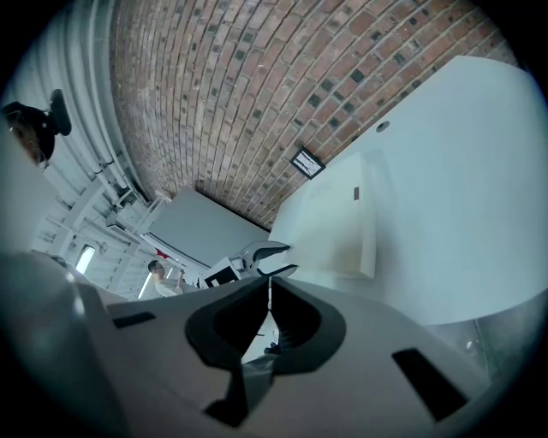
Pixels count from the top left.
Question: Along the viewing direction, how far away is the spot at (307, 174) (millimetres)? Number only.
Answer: 649

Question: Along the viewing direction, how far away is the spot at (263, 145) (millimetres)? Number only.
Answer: 622

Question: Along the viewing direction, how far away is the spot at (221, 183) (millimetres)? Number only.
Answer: 958

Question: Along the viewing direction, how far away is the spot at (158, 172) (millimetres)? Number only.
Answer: 1083

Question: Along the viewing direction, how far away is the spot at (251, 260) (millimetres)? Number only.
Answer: 261

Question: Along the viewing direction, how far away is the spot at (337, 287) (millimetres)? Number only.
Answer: 236

